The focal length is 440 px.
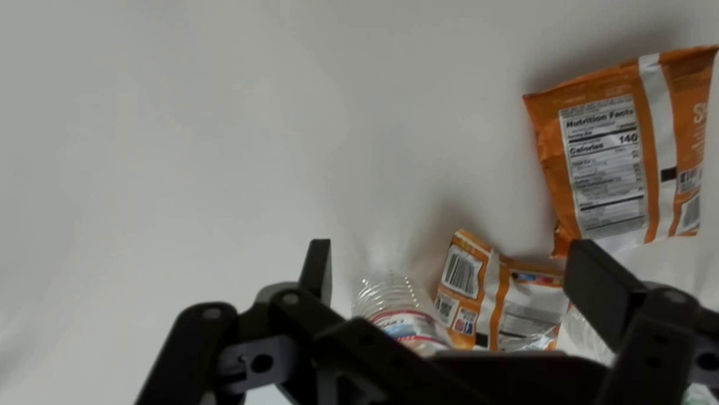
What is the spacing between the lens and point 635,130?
0.32 m

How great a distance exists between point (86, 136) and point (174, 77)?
3.22 inches

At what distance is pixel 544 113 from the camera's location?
33.0 cm

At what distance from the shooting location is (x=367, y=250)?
1.179 ft

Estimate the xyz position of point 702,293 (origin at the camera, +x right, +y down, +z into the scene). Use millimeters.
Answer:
(299, 79, 374)

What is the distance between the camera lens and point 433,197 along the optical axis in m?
0.35

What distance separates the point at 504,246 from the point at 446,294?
0.08m

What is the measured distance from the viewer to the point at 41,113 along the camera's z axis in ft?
1.10

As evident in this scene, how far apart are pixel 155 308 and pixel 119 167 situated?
11.7 cm

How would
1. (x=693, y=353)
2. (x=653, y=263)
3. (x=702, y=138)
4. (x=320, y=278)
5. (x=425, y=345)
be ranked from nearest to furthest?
(x=693, y=353) < (x=320, y=278) < (x=425, y=345) < (x=702, y=138) < (x=653, y=263)

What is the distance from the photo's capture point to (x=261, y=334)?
111 millimetres

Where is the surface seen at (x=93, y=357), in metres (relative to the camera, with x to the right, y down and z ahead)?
(-0.220, 0.129, 0.366)

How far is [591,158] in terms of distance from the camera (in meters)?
0.33

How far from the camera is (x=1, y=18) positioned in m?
0.32

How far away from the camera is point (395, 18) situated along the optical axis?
33.3 centimetres

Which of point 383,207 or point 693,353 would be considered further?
point 383,207

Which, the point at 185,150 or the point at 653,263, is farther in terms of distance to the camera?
the point at 653,263

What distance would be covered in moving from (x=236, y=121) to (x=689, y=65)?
13.25 inches

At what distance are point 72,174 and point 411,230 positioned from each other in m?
0.27

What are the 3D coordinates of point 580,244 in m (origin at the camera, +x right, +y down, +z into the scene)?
(0.076, 0.015, 0.149)

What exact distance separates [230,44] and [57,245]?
0.21 m

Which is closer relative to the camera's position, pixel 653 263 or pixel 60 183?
pixel 60 183

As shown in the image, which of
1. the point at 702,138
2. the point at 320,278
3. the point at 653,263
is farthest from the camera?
the point at 653,263
